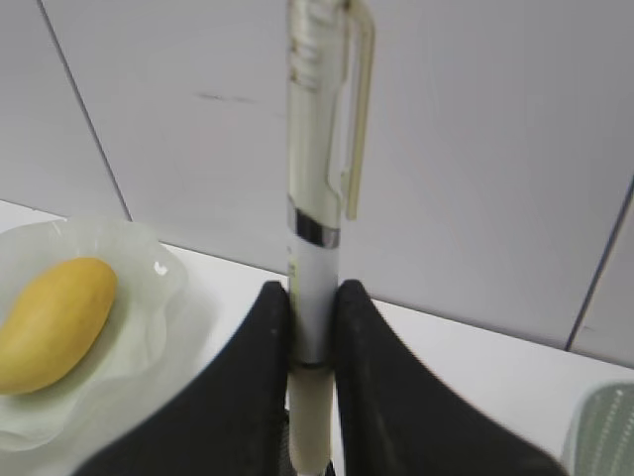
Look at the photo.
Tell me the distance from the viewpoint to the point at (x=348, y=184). approximately 33.5 cm
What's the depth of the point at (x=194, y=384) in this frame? approximately 7.8 cm
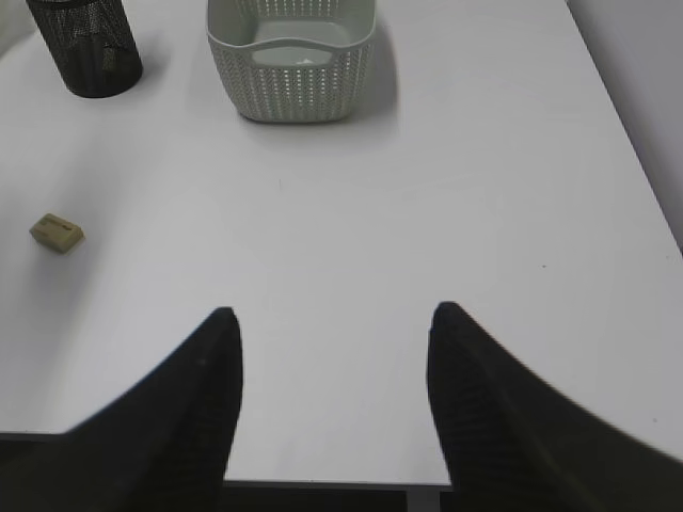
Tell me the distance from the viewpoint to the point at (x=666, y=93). approximately 46.1 cm
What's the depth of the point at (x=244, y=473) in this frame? approximately 30.2 cm
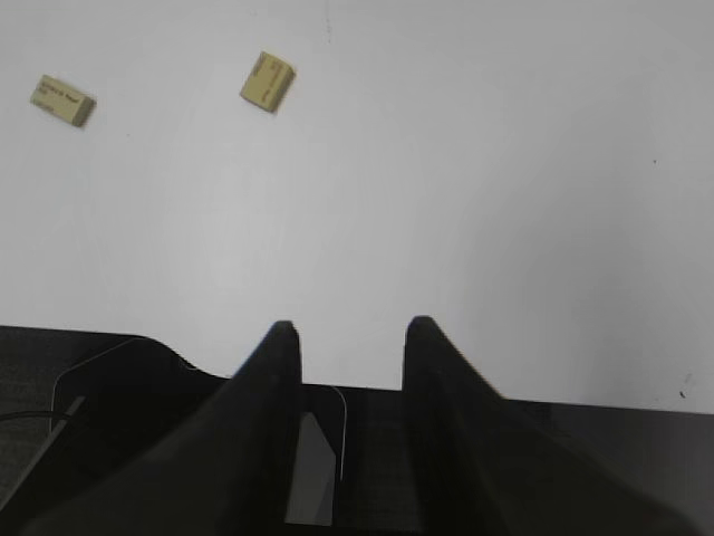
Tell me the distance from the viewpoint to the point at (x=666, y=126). approximately 34.2 cm
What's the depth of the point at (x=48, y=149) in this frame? approximately 35.9 cm
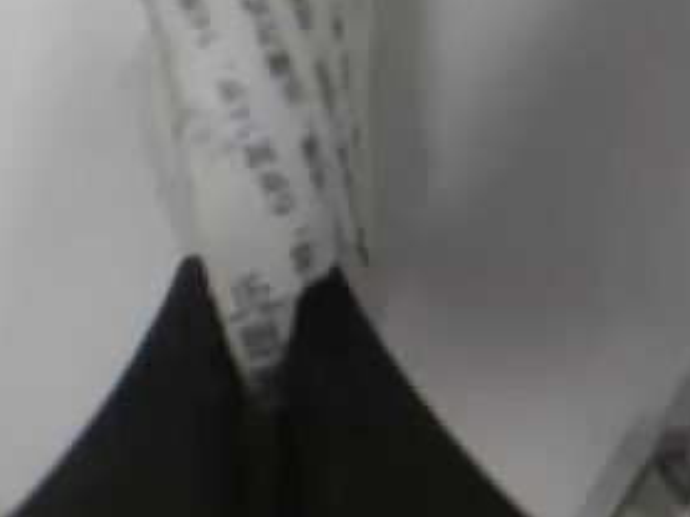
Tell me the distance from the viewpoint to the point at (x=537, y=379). approximately 14.9 cm
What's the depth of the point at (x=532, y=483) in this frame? approximately 15.6 cm
